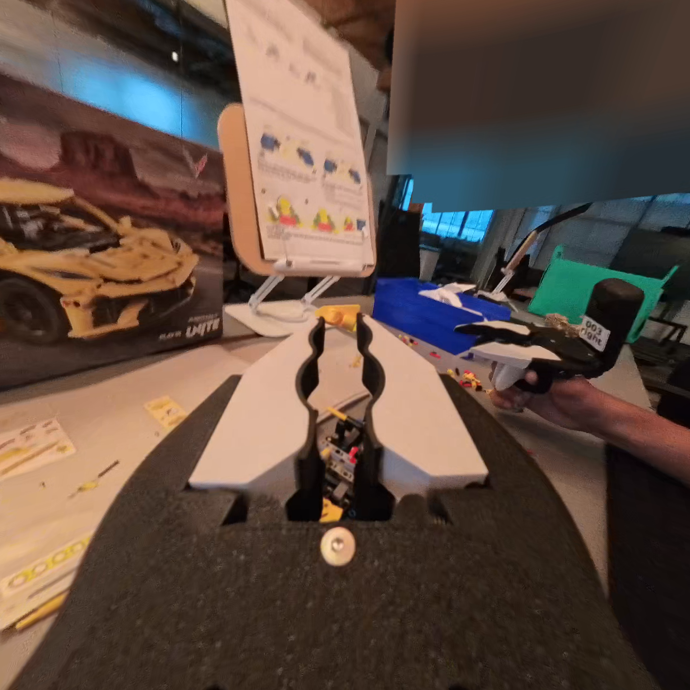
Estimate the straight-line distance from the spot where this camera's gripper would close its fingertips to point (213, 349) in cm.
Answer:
30.5

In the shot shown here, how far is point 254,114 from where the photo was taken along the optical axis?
0.431 metres

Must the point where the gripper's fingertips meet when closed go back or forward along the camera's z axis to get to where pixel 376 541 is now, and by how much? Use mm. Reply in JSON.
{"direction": "back", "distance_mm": 102}

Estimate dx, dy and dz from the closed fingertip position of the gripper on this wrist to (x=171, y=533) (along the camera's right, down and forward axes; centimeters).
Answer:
(-3.3, 5.0, -9.8)

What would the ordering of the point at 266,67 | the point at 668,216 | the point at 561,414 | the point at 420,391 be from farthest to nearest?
1. the point at 668,216
2. the point at 266,67
3. the point at 561,414
4. the point at 420,391

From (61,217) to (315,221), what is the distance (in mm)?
344

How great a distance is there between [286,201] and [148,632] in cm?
52.0

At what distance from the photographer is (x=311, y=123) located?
51.4 cm

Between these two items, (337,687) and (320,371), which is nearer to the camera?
(337,687)

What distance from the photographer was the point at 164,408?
0.294 meters

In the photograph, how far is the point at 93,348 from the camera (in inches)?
12.98

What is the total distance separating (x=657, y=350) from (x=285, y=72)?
6.543 metres

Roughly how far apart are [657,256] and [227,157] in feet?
23.203

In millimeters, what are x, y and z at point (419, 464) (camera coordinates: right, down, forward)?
(17, 28, 67)

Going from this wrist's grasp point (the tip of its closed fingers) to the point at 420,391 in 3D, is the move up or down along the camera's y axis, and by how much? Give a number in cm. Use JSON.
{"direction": "down", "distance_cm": 2.9}

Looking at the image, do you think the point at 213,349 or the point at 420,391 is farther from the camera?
the point at 213,349

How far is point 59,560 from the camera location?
16.8 cm

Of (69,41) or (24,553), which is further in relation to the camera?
(69,41)

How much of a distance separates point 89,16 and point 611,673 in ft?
15.473

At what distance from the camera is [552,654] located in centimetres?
3.9

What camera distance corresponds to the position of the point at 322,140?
0.533 metres

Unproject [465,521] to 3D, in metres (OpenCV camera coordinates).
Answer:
(0.024, 0.035, 0.057)

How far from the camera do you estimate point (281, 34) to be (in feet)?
1.556

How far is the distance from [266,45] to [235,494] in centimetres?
63.8

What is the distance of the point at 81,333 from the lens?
0.316 meters

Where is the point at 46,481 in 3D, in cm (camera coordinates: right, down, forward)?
(-21.5, 9.9, 20.9)

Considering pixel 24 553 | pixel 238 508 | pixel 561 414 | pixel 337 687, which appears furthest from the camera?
pixel 561 414
